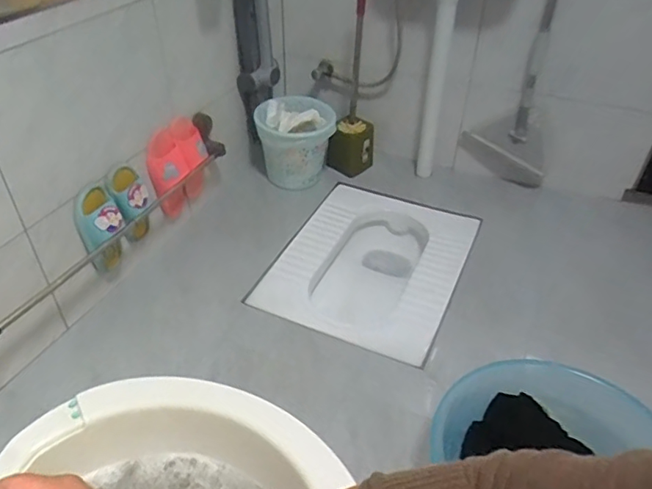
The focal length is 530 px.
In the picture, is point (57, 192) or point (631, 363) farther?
point (631, 363)

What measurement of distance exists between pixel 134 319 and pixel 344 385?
1.659ft

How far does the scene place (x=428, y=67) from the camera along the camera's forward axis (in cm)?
158.7

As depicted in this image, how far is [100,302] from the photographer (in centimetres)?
116.3

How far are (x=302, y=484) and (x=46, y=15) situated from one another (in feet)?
2.883

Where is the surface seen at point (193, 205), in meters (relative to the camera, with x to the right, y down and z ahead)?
(-0.364, -0.107, 1.427)

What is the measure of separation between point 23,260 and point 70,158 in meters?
0.216

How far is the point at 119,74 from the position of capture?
43.16 inches

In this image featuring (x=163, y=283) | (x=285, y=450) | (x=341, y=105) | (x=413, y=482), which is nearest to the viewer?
(x=413, y=482)

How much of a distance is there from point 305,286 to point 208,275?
0.271 meters

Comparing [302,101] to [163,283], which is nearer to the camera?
[163,283]

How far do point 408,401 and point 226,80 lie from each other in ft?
3.295

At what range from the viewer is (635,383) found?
1447 millimetres

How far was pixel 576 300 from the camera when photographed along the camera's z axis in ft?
4.768

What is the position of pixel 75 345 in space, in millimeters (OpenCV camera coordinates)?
(-528, 213, 1084)

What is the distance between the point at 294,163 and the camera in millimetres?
1514

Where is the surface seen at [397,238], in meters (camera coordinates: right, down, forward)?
(0.210, -0.016, 1.564)

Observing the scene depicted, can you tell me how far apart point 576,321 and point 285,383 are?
844 mm

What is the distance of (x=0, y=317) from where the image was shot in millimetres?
924

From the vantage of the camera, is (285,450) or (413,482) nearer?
(413,482)

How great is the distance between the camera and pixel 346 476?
0.679 meters

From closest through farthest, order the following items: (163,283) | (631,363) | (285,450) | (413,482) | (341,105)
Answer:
(413,482) < (285,450) < (163,283) < (631,363) < (341,105)

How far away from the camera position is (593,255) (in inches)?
58.68
